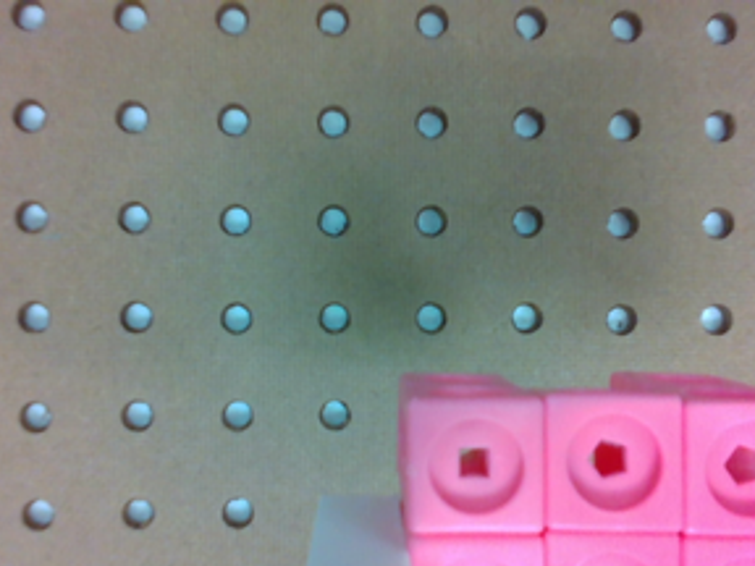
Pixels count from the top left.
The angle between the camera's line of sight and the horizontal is 87 deg.
